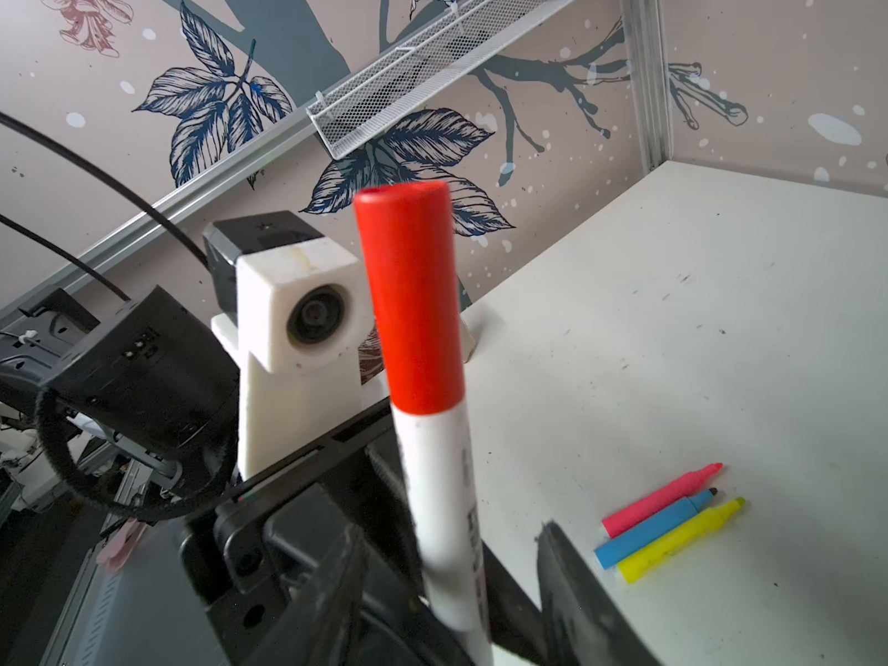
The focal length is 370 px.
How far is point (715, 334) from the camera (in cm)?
43.0
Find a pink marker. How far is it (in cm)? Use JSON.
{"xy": [691, 482], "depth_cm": 33.6}
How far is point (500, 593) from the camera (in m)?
0.102
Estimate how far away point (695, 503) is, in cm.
32.5
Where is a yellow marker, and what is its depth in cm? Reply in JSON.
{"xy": [709, 521], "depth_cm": 31.1}
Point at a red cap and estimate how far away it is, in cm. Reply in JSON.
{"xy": [402, 213], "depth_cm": 5.5}
